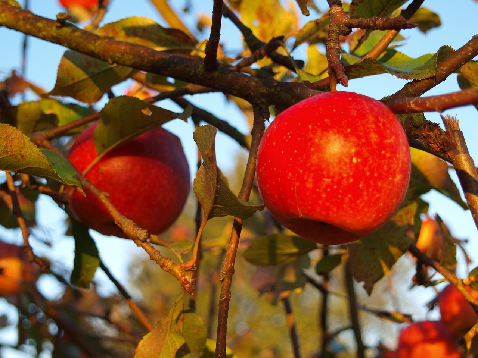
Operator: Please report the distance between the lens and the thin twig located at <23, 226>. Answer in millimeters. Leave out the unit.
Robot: 418
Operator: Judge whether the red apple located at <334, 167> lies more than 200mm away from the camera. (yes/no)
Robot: Yes.
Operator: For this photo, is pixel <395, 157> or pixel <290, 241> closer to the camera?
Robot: pixel <395, 157>
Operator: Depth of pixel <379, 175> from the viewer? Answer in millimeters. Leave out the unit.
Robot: 331
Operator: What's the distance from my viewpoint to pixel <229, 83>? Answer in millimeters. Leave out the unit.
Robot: 396
